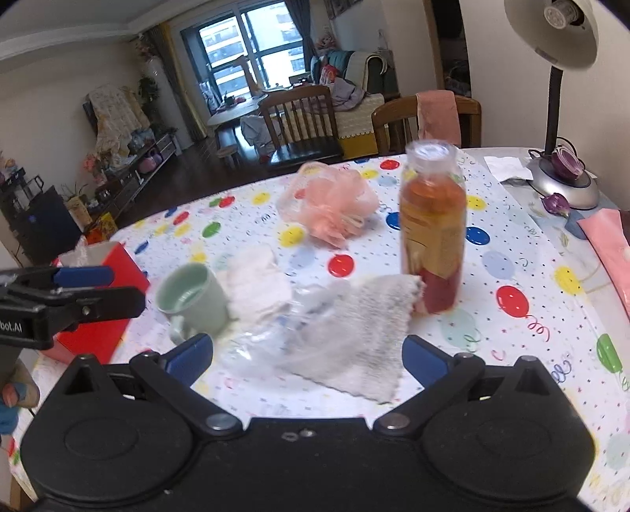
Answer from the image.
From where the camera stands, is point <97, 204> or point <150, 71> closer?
point <97, 204>
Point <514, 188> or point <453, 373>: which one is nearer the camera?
point <453, 373>
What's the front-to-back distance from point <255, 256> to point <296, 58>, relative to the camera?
3.40 m
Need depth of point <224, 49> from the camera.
3.72 m
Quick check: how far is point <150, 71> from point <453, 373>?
5.14 m
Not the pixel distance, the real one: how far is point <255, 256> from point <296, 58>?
4.79 m
